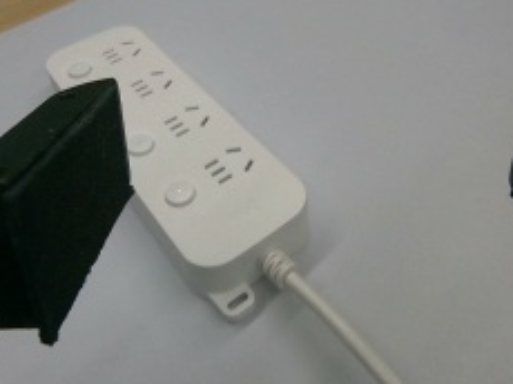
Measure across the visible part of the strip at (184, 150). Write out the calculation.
Real size ≈ 6.8 cm
Edge pixels: (138, 197), (225, 110)
Apparent size = √((225 − 138)² + (197 − 110)²) = 123 px
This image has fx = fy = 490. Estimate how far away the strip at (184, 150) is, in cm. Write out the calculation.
Depth = focal length × real size ÷ apparent size = 490 × 6.8 ÷ 123 = 27.1 cm
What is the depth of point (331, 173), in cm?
28.6
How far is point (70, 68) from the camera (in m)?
0.305
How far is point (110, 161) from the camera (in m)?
0.093
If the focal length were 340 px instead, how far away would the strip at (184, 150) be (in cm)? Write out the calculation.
Depth = focal length × real size ÷ apparent size = 340 × 6.8 ÷ 123 = 18.8 cm
